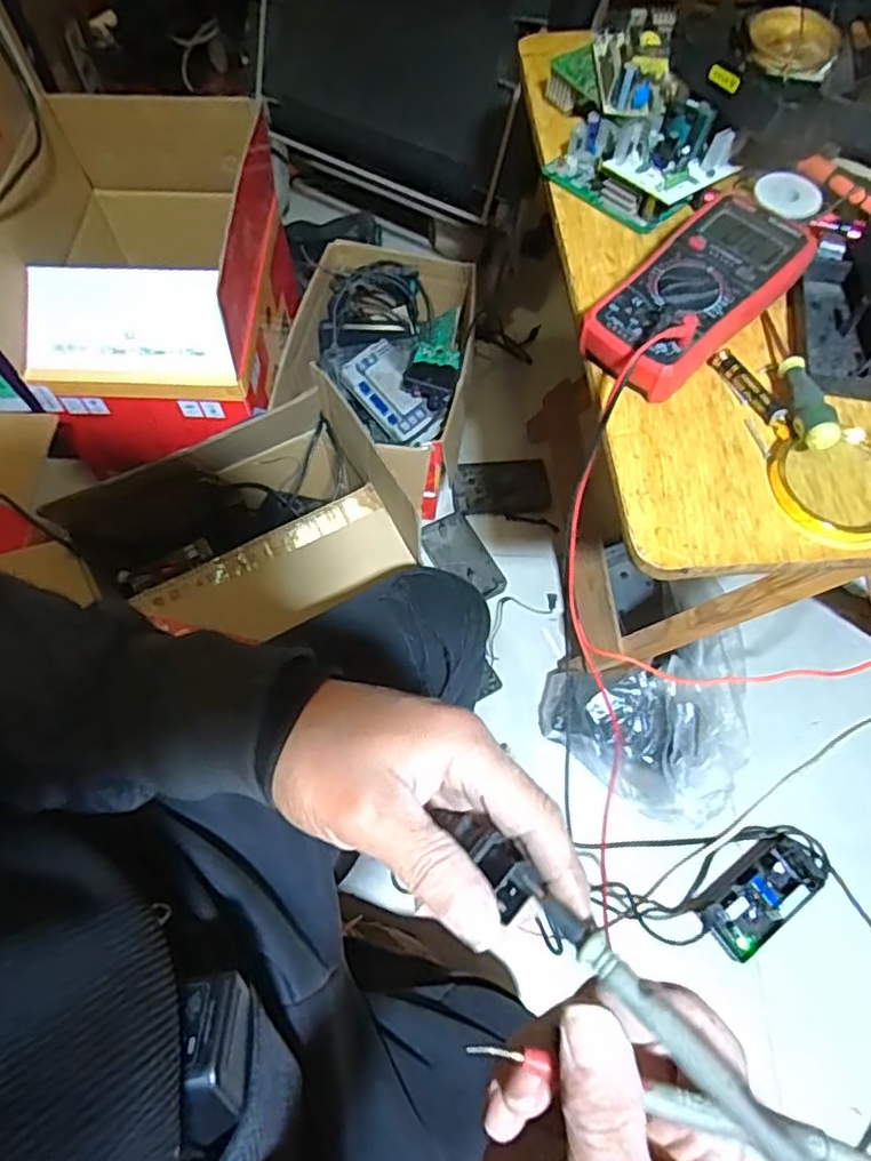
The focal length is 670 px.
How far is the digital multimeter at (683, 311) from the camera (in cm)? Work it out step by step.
Opposite edges: (609, 374), (782, 218)
Physical size ≈ 17.9 cm
Size in pixels = √((782 − 609)² + (374 − 218)²) = 233 px
Distance from the camera = focal length × physical size / size in pixels = 670 × 17.9 / 233 = 51.5 cm
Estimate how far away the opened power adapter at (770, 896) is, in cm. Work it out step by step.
Opposite edges: (712, 937), (811, 840)
Physical size ≈ 17.4 cm
Size in pixels = √((811 − 712)² + (937 − 840)²) = 139 px
Distance from the camera = focal length × physical size / size in pixels = 670 × 17.4 / 139 = 83.9 cm
